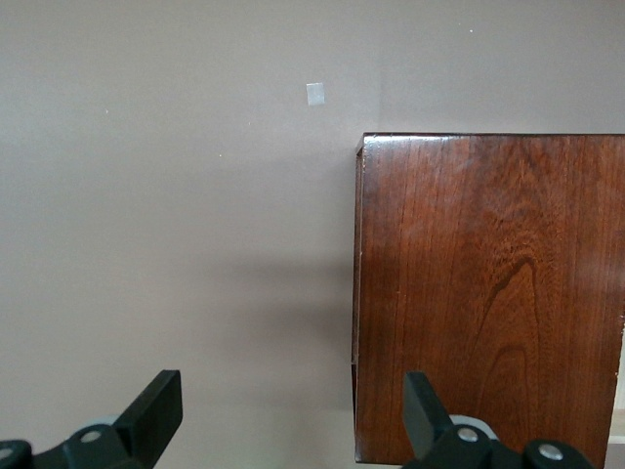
Query: Taking 1200mm as the threshold, is the surface at 456,96 beyond it from the camera? Format: JSON
Result: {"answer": false}
Query: Taking 400mm as the threshold, is the surface at 353,192 beyond it from the camera? Format: JSON
Result: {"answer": true}
Query: Taking 400mm as the threshold, is the surface at 545,66 beyond it from the camera? Format: JSON
Result: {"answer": true}
